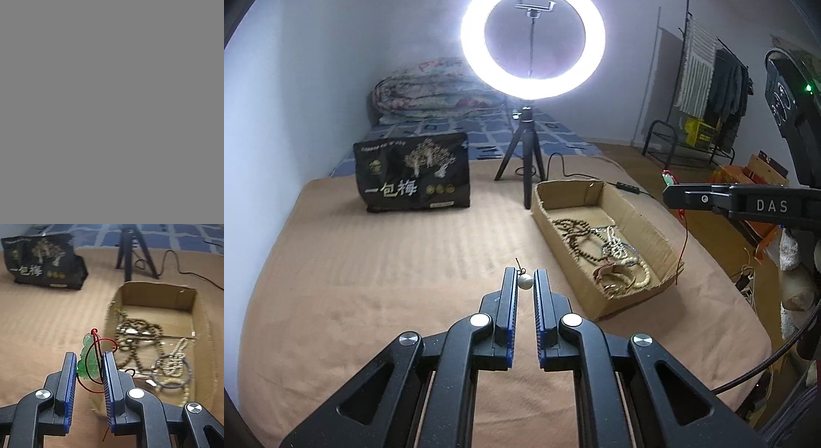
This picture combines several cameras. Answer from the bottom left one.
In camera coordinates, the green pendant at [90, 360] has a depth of 13 centimeters.
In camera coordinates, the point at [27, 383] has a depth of 32 centimeters.
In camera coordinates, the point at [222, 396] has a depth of 28 centimeters.
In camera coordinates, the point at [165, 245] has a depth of 59 centimeters.
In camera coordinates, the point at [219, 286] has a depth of 44 centimeters.
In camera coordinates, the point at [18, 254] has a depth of 43 centimeters.
